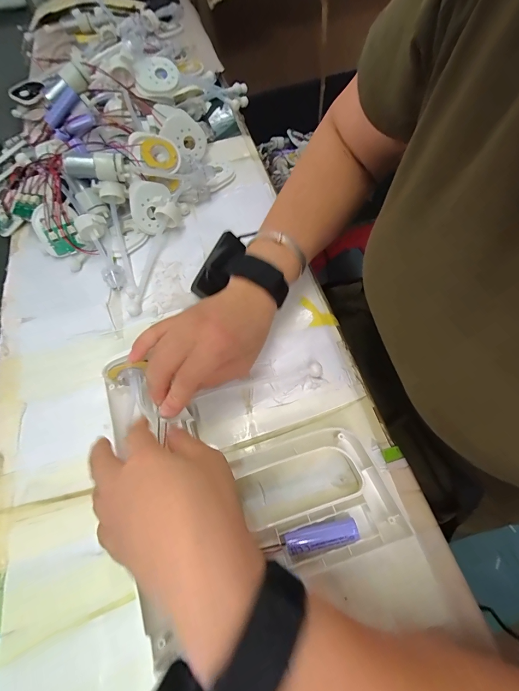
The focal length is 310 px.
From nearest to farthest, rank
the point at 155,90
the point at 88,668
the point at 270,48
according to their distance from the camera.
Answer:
1. the point at 88,668
2. the point at 155,90
3. the point at 270,48

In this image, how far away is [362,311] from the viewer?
0.397 m

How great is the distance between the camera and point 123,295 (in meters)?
0.342

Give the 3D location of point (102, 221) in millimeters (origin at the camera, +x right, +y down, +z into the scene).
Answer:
(-177, -140, 352)

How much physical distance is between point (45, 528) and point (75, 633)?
2.95 inches

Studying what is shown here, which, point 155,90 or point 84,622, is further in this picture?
point 155,90

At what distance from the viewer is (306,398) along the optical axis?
0.283m

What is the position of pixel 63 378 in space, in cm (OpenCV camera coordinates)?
(-18.7, 3.1, 29.6)

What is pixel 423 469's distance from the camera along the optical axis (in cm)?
30.6

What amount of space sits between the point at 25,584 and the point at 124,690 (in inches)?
3.92

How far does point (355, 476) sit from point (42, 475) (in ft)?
0.851

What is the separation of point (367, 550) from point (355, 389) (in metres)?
0.125

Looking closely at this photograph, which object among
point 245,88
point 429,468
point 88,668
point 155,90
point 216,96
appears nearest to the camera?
point 88,668

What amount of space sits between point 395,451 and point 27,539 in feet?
0.981

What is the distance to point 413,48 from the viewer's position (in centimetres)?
18.8

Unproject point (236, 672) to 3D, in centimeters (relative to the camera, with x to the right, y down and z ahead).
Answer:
(-0.9, 12.7, 12.1)

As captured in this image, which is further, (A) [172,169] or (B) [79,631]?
(A) [172,169]

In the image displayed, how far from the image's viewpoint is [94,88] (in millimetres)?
402

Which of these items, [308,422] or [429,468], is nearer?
[308,422]

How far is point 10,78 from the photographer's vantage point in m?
0.878

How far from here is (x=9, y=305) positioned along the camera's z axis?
0.344 meters

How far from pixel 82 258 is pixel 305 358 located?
284 millimetres

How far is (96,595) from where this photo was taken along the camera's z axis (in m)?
0.221
